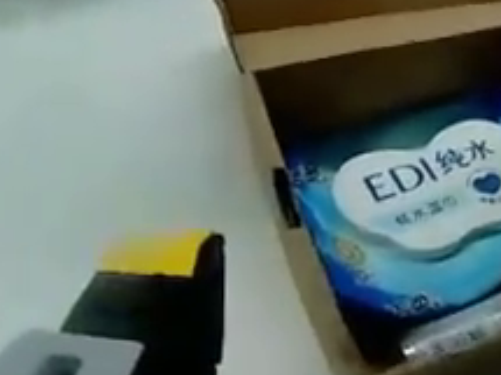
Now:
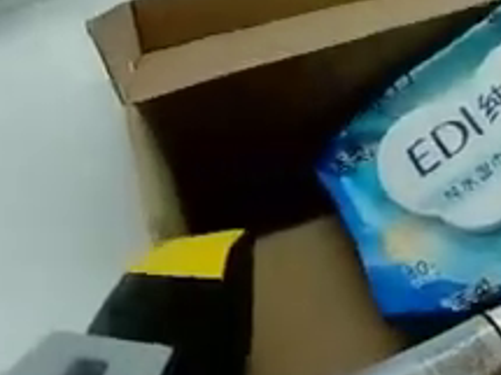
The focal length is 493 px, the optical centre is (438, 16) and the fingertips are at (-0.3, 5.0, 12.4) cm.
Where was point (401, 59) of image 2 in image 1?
[475, 59]
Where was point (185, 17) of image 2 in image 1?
[270, 6]
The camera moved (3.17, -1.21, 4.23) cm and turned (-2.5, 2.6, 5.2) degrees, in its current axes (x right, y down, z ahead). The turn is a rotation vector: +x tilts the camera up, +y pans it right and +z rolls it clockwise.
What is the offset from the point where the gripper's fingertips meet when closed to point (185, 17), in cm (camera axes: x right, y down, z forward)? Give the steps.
Match in image 1: (270, 6)
Lens distortion: too large to triangulate
Depth by eye: about 31.9 cm
Right of the camera: about -18.1 cm
Down from the camera: about 0.0 cm
Offset = (right, down, depth) - fingertips = (-18.1, 0.0, 31.9) - (-0.3, 5.0, 12.4) = (-17.8, -5.0, 19.5) cm
Between the fingers? no
